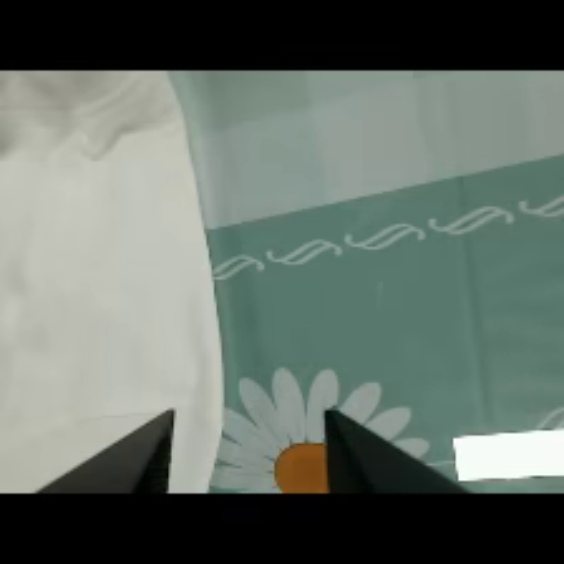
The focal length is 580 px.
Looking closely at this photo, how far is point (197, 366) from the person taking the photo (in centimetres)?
30.6

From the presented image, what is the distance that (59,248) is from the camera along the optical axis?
0.30m

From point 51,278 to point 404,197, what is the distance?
183 mm

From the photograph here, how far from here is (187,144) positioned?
0.886 feet

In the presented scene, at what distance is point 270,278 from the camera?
11.29 inches

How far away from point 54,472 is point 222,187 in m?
0.20

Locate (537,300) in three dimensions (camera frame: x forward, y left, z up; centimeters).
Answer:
(26.9, -13.6, 0.6)

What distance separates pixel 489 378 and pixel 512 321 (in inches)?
1.19

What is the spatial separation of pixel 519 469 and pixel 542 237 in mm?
112

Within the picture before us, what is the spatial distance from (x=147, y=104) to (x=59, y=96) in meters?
0.04

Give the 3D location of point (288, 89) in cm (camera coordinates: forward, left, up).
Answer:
(25.4, -1.9, 9.9)

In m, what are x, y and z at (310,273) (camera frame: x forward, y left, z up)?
(0.283, -0.032, 0.020)

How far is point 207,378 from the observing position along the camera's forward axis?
1.008ft

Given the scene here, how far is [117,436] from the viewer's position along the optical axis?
1.090 feet

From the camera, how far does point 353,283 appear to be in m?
0.28

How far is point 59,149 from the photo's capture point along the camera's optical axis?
280mm

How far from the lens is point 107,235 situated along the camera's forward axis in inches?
11.49

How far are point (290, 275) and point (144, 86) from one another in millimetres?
111
